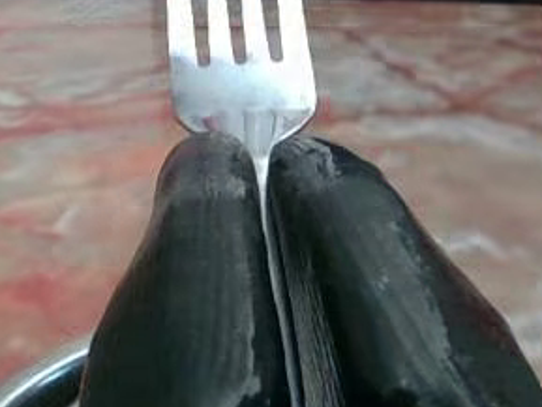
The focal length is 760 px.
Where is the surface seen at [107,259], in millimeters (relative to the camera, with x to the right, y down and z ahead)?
(-78, 27, 364)

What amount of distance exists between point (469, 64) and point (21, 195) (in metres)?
0.395

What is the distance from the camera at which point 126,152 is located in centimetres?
47.1

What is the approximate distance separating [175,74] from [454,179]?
0.352 metres

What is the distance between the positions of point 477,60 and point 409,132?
17.9cm

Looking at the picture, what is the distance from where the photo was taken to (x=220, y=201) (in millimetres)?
78

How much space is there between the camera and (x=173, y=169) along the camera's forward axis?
0.089 metres

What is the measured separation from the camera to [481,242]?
1.289 feet

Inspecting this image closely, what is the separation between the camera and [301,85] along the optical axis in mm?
119

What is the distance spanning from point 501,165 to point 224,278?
430 millimetres

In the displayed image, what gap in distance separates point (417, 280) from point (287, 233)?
0.059 feet

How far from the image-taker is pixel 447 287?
6.9 cm

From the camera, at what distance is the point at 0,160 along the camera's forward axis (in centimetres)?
45.6

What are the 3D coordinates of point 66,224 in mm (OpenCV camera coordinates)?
(-107, 11, 393)

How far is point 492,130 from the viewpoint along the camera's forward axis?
51.9 centimetres

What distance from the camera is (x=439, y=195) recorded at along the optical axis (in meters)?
0.435

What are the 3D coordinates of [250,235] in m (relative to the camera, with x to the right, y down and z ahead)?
(-0.002, 0.003, 0.075)
